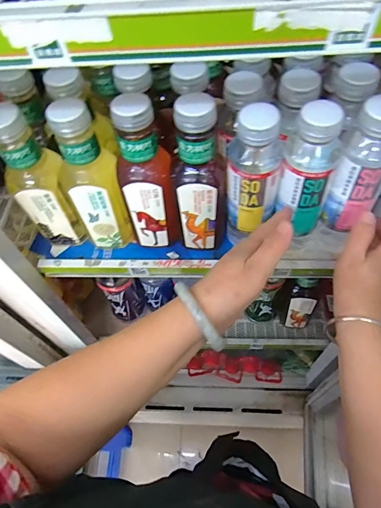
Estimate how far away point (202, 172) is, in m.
0.38
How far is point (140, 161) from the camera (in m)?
0.39
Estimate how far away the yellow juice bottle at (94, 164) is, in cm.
42.7
